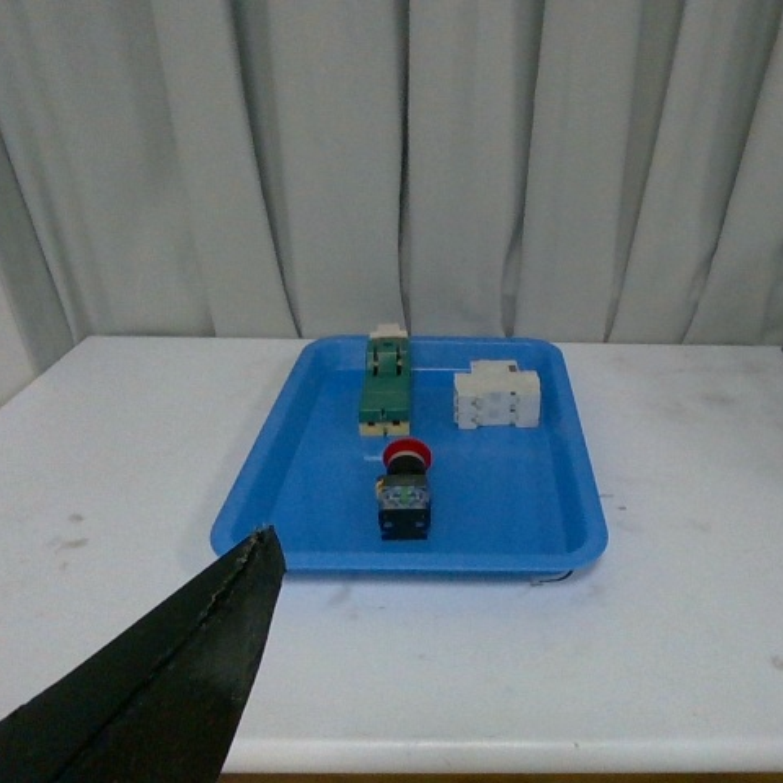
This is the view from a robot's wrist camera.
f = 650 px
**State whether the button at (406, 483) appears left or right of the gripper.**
left

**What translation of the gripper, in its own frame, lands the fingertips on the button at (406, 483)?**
5.7 cm to the left, 21.0 cm down and 29.2 cm forward

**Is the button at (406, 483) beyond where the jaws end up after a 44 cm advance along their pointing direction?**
no

